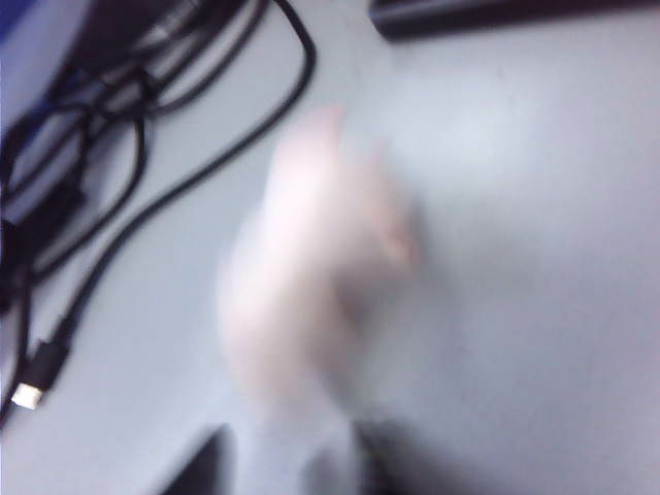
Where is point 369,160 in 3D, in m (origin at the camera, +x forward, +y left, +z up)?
(0.143, -0.010, 0.026)

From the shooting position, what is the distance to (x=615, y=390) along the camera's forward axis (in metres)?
0.086

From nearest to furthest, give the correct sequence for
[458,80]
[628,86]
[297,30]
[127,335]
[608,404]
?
[608,404], [628,86], [458,80], [127,335], [297,30]

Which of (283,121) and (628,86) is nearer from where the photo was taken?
(628,86)

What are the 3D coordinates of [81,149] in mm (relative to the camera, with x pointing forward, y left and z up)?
(231, 124, 48)

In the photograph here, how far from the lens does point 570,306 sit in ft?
0.316

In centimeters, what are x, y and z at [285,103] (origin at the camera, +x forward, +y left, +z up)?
(17.6, 1.9, 5.3)

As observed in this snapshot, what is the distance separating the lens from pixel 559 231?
10.4 cm

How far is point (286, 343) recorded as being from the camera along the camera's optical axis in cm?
12.8

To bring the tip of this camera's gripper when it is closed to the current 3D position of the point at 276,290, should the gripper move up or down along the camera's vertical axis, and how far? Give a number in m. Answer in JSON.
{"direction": "up", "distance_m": 0.024}

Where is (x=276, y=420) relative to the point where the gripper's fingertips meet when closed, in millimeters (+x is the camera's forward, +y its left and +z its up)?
(24, 6, -7)

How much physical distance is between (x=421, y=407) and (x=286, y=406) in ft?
0.118

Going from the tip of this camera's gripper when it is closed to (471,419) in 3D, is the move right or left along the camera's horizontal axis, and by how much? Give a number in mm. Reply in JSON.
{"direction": "right", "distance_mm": 37}

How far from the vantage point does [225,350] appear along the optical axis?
13.8 cm

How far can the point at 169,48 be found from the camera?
0.823 ft

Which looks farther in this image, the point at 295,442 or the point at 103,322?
the point at 103,322

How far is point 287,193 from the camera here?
0.510 feet

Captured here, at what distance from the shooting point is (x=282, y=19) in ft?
0.684

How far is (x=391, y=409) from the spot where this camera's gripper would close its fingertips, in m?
0.024

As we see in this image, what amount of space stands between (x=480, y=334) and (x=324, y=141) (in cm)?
8.5

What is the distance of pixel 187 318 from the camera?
0.502 ft

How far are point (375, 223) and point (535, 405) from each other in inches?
2.41

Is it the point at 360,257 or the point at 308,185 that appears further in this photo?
the point at 308,185

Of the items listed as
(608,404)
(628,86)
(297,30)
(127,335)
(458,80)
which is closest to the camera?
(608,404)

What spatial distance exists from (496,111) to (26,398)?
0.606 feet

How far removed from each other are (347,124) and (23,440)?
0.528ft

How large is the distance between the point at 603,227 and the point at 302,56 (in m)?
0.133
